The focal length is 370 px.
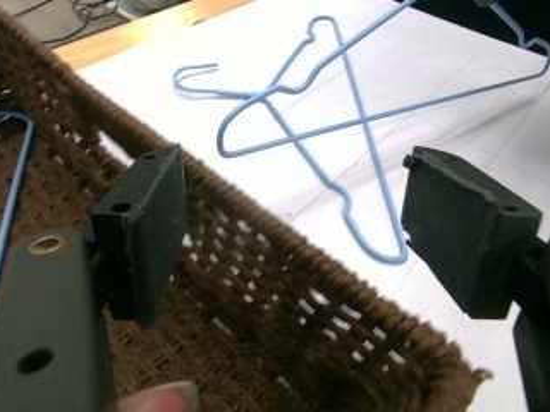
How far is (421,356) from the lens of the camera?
116 mm

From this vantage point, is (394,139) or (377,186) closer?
(377,186)

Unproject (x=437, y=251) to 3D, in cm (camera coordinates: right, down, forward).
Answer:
(4.3, 1.2, 9.8)

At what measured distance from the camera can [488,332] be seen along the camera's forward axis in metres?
0.245

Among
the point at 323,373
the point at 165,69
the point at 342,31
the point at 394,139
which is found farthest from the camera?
the point at 342,31

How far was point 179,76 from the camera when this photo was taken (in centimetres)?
40.8

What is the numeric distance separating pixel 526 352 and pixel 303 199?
0.236 meters

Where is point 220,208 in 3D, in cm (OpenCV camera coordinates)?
(-2.4, 0.1, 16.3)

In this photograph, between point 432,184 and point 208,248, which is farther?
point 208,248

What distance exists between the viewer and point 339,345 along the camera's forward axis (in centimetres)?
15.2

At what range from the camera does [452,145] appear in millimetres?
367

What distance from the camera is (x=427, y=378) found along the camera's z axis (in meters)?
0.117

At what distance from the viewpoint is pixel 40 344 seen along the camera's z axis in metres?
0.052

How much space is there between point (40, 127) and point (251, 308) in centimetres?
25.1

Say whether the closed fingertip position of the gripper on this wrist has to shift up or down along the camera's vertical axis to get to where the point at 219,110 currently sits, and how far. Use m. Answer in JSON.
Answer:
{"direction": "up", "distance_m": 0.091}

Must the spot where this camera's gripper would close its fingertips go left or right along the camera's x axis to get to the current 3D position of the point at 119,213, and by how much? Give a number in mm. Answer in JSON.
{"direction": "left", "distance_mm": 35}

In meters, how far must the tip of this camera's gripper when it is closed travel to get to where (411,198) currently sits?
0.037

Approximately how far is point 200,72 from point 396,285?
307 mm

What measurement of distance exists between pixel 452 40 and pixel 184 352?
516 millimetres

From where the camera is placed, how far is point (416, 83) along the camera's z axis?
1.422 feet

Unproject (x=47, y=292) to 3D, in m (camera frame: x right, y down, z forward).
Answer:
(-0.038, 0.014, 0.061)

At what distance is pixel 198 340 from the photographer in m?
0.224

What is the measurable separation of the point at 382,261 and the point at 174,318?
151 mm

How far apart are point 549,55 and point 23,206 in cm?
62.1

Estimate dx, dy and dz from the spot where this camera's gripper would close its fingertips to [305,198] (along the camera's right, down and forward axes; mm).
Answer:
(21, -2, 201)

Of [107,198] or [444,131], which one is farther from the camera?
[444,131]

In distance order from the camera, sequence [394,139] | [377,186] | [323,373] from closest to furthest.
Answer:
1. [323,373]
2. [377,186]
3. [394,139]
